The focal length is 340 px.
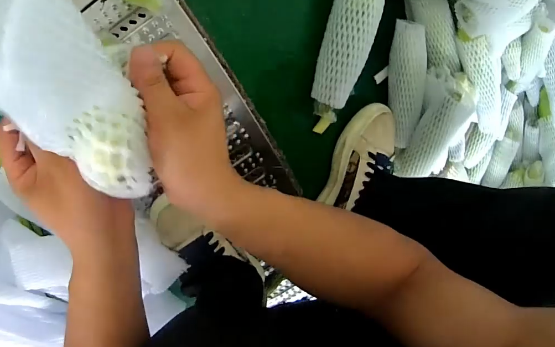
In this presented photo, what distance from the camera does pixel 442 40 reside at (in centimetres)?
49.0

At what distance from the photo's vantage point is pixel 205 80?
9.42 inches

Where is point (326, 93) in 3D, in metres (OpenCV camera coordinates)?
(0.072, -0.109, 0.470)

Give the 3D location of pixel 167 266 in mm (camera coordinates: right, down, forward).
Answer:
(-149, 134, 453)

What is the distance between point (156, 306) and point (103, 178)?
35.3 cm

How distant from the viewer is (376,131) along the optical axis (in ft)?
1.730

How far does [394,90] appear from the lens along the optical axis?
1.769 feet

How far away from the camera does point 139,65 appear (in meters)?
0.208

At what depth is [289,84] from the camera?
49.5 cm

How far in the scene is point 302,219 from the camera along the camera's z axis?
0.896 ft

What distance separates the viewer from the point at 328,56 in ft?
1.490

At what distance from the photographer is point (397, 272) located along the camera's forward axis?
29.3 centimetres

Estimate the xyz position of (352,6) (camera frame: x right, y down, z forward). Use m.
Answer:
(0.114, -0.216, 0.415)

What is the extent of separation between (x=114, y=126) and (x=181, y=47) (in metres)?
0.083
